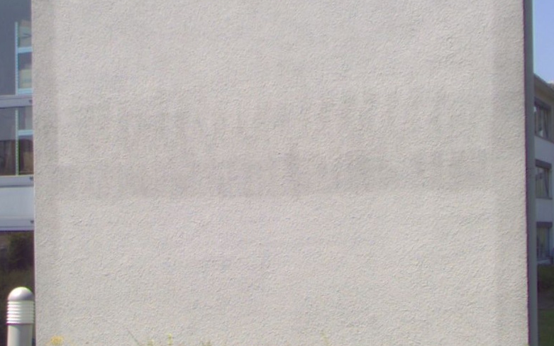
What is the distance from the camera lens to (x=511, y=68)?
25.5ft

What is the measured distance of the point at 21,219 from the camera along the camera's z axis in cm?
864

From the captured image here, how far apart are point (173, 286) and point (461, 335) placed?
10.8 feet

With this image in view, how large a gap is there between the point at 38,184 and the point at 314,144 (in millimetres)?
3434

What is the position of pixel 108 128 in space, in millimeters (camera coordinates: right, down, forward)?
(-2063, -515, 8405)

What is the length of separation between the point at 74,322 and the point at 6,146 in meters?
3.08

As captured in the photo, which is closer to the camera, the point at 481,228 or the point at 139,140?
the point at 481,228

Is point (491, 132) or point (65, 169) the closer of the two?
point (491, 132)

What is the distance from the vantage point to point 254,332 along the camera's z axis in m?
7.97

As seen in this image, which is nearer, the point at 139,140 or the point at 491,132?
the point at 491,132

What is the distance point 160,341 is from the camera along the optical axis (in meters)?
8.11

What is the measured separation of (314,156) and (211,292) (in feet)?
6.37

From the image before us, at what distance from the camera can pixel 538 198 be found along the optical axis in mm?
8020

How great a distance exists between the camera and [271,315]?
26.1ft

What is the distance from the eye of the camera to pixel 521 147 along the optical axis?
25.3ft

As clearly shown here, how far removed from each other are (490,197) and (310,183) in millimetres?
1949

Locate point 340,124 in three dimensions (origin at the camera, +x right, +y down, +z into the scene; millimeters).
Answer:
(702, -520, 7992)

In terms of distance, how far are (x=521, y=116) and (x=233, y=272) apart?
356cm

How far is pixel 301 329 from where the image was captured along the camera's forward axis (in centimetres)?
790

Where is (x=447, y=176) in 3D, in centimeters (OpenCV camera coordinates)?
(184, 5, 781)

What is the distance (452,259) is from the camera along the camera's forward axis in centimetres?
774
